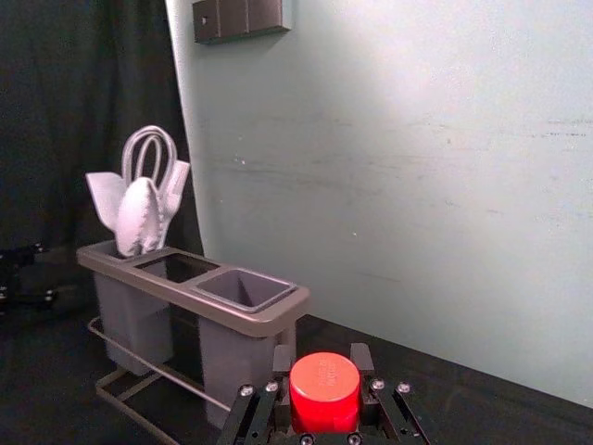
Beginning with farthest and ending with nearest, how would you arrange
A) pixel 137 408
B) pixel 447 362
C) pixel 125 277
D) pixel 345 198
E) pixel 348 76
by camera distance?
pixel 345 198
pixel 348 76
pixel 447 362
pixel 137 408
pixel 125 277

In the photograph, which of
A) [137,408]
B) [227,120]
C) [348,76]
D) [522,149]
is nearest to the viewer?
[137,408]

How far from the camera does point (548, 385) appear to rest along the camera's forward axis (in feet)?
2.179

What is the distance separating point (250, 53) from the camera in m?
0.849

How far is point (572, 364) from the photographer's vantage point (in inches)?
24.95

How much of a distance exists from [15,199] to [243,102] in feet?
1.798

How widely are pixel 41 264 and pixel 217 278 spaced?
2.056ft

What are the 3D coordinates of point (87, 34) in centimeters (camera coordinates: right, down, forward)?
(-46.9, -42.5, 81.3)

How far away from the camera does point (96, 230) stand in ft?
3.033

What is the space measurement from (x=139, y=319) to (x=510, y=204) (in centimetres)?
60.4

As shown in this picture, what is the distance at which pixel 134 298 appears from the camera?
330 millimetres

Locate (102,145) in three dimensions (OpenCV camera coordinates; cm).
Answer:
(-47.4, -19.2, 88.8)

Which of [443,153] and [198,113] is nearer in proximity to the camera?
[443,153]

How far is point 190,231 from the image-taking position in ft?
3.155

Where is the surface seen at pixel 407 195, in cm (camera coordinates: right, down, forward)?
(22.1, -5.6, 72.3)

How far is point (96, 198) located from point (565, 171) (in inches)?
26.01

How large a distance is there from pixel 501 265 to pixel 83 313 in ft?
2.309

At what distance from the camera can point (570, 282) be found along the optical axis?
604 mm

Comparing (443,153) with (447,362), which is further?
(443,153)

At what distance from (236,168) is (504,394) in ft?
2.486

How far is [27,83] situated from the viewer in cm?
75.0

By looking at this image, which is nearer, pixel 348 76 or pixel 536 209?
pixel 536 209

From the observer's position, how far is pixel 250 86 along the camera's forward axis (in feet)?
2.861
